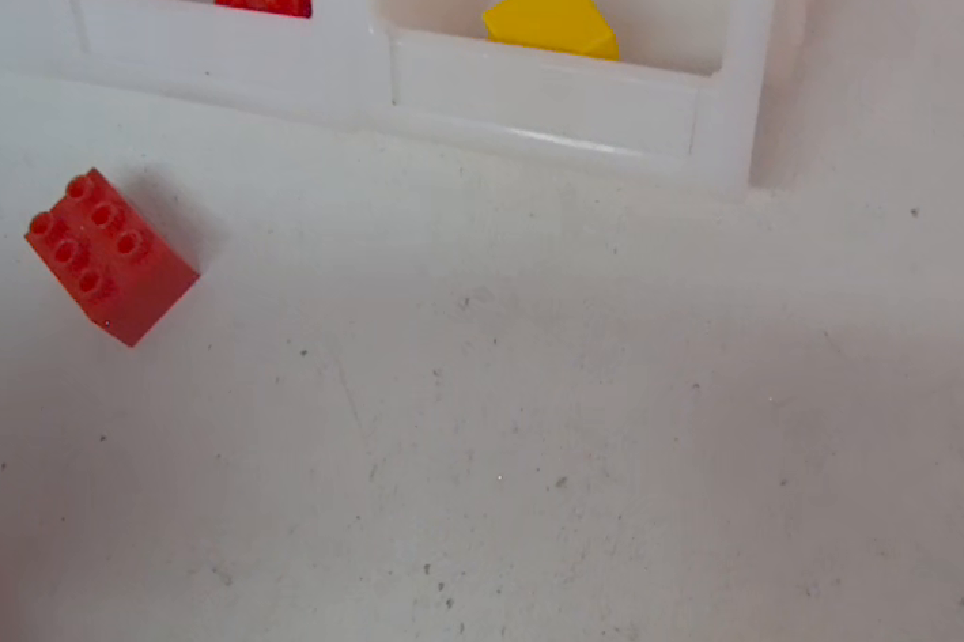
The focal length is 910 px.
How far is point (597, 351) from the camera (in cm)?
26.8
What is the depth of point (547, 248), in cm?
28.4
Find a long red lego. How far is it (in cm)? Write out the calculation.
Location: (124, 274)
Endpoints: (55, 205), (162, 314)
Size in the image = √((162 − 55)² + (314 − 205)²) = 153 px
True size ≈ 5.1 cm
Distance = focal length × true size ÷ size in the image = 910 × 5.1 ÷ 153 = 30.3 cm
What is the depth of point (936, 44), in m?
0.279
